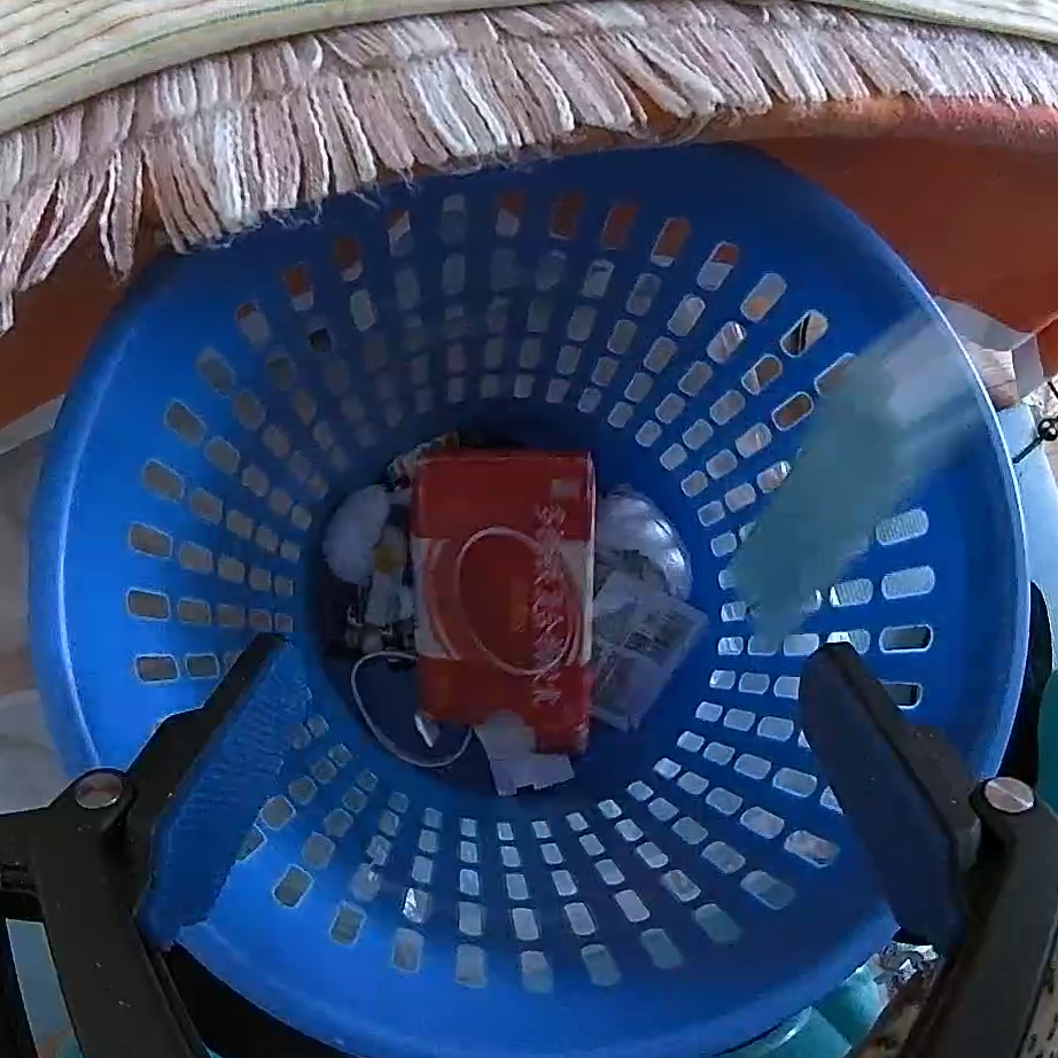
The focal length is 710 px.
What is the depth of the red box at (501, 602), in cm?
27.8
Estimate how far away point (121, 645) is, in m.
0.151
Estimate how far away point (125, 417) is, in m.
0.156
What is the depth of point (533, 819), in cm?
30.1
